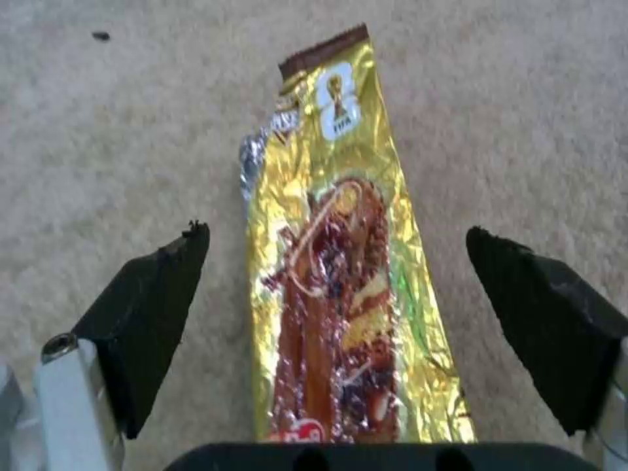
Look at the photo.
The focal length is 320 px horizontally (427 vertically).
Estimate depth: the spot at pixel column 321, row 156.
~15.6cm
Which would the camera see as farther away: the spot at pixel column 252, row 178 or the flat gold-and-brown foil snack wrapper at pixel column 340, row 281?
the spot at pixel column 252, row 178
dist the flat gold-and-brown foil snack wrapper at pixel column 340, row 281 to the spot at pixel column 430, row 70?
~13.7cm
How long would a straight line from the spot at pixel column 342, row 314 to the spot at pixel column 321, row 156 be?
~6.0cm
Tell me how far into the scene the spot at pixel column 342, row 314 sits, measured from the camera.
~12.7cm
Can you tell how far the spot at pixel column 380, row 292 is from the camera?
~12.7cm
